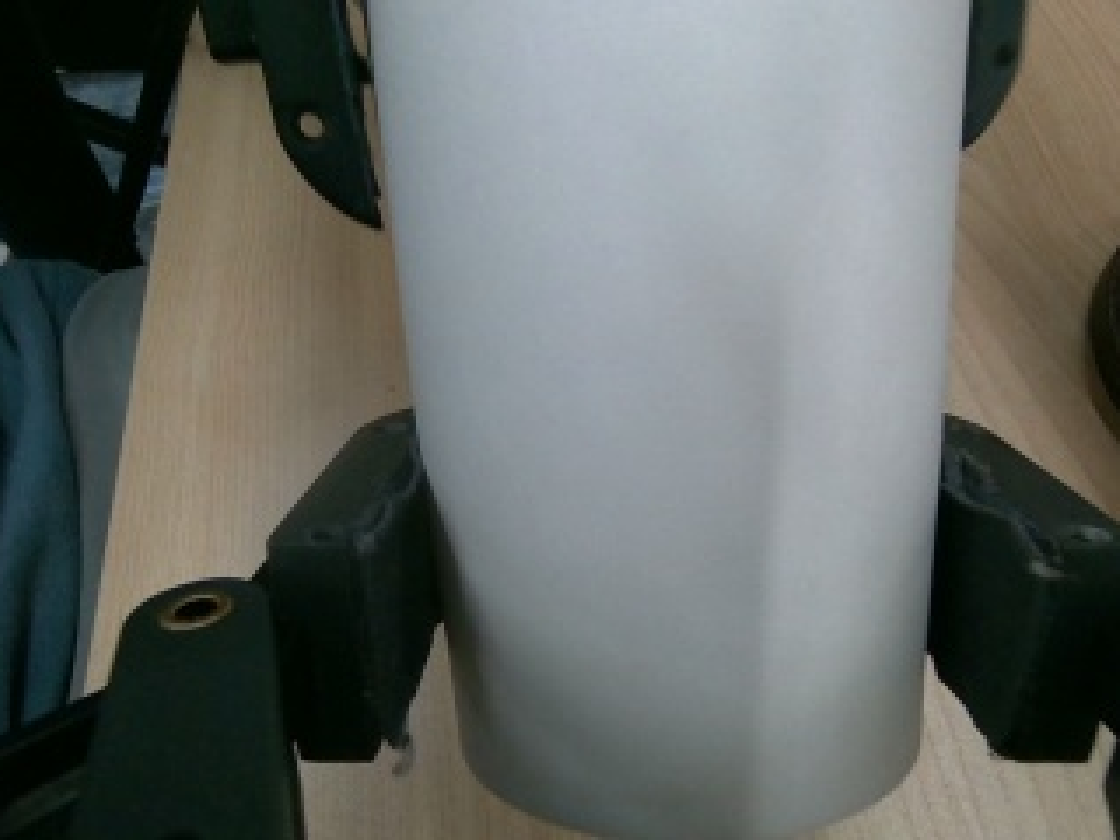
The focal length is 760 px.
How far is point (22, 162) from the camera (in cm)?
33.8
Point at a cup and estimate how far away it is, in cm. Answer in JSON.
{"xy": [677, 404], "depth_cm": 6.4}
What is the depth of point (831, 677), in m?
0.073
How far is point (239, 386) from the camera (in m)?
0.215
